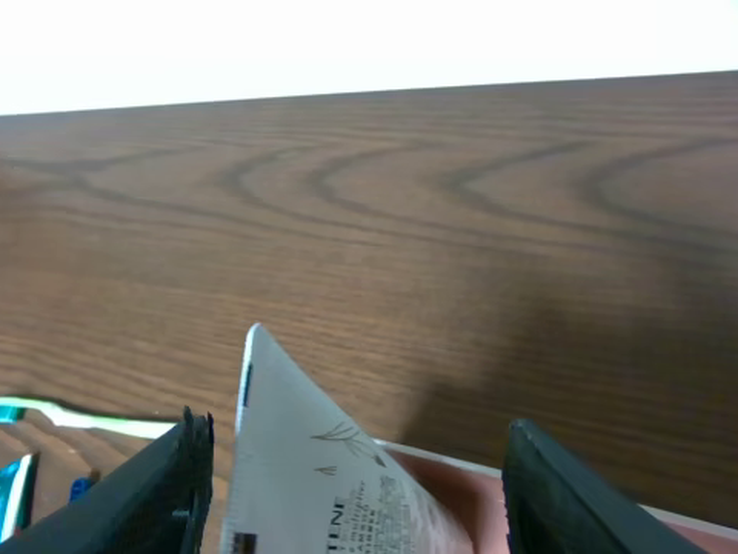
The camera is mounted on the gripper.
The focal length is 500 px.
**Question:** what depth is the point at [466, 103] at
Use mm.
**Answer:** 400

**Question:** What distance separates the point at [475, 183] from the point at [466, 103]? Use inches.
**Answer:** 3.2

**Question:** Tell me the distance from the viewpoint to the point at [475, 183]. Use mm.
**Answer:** 359

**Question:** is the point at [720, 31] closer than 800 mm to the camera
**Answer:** yes

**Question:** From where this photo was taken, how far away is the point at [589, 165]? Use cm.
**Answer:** 34.1

